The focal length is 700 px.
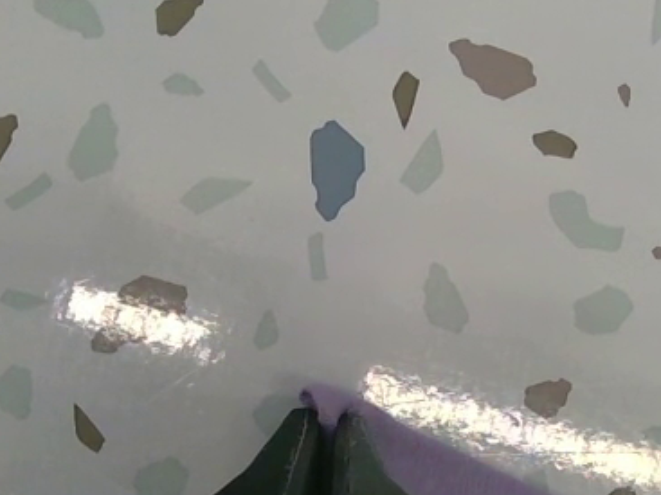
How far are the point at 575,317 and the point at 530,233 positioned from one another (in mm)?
22

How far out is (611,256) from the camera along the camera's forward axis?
0.159 meters

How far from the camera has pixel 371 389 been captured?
0.152 meters

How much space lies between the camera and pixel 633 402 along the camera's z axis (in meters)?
0.154

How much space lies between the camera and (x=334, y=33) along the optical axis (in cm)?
16.4

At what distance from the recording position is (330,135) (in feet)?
0.526

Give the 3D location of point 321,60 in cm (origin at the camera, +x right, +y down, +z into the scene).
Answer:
(-0.2, -4.2, 16.3)

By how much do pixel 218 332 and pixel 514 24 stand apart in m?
0.098

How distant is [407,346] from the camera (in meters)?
0.154

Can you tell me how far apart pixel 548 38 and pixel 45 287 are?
0.126 meters

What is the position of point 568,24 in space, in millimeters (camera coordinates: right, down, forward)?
(56, -52, 167)

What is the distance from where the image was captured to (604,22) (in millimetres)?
167

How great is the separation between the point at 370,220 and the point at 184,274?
0.042 meters

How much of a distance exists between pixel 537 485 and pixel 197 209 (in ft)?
0.318

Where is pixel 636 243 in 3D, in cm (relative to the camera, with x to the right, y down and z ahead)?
(7.1, -0.1, 15.9)

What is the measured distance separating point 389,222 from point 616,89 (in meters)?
0.063

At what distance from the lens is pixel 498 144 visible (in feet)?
0.531

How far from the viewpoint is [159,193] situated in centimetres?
15.7
